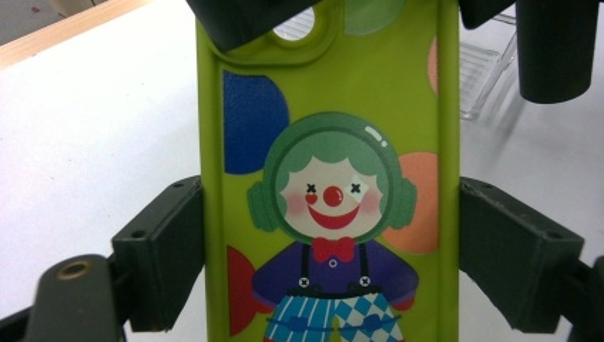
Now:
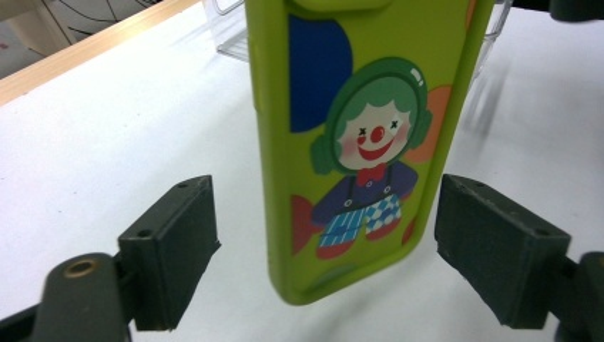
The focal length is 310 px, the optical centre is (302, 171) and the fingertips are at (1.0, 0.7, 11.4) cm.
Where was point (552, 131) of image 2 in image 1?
[585, 136]
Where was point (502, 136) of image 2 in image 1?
[527, 136]
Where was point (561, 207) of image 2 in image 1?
[587, 222]
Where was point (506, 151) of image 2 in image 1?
[530, 154]
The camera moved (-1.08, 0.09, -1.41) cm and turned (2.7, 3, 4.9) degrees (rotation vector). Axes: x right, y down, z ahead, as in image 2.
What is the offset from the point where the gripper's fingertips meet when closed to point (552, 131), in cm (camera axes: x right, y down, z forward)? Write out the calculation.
Same point in image 1: (585, 136)
Lens distortion: small
Corrected for the turn = (585, 136) rotated by (-2.7, -3, -4.9) degrees = (552, 130)
Parallax in y = 130 - 131 = -1 px, too small to triangulate
Depth ~ 24.2 cm
Right of the camera ~ 19.7 cm
Down from the camera ~ -3.1 cm
Offset = (right, down, depth) - fingertips = (19.7, -3.1, 24.2) - (1.0, 0.7, 11.4) = (18.7, -3.8, 12.8) cm
Between the fingers? no
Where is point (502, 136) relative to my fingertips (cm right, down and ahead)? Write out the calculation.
Same point in image 1: (527, 136)
Lens distortion: small
Corrected for the turn = (527, 136) rotated by (-2.7, -3, -4.9) degrees = (499, 134)
Parallax in x = 499 - 502 = -3 px, too small to triangulate
Depth ~ 24.2 cm
Right of the camera ~ 15.8 cm
Down from the camera ~ -2.8 cm
Offset = (right, down, depth) - fingertips = (15.8, -2.8, 24.2) - (1.0, 0.7, 11.4) = (14.8, -3.5, 12.8) cm
Between the fingers? no
